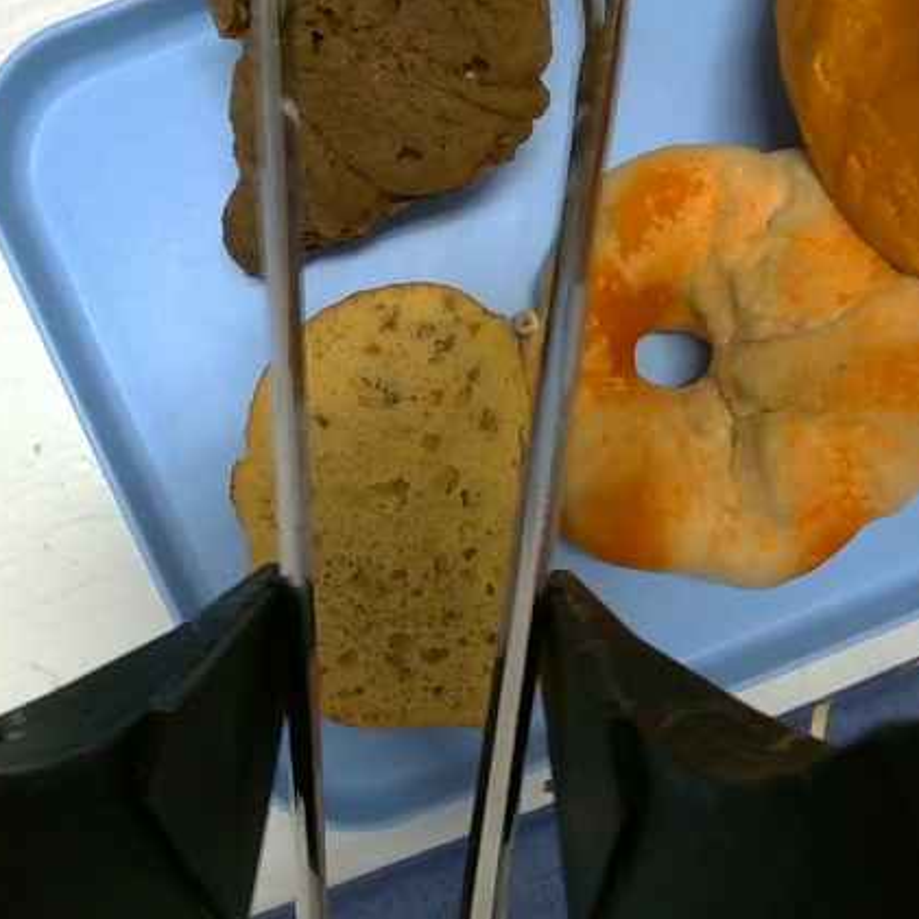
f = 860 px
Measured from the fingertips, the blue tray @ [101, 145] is 0.145 meters away.
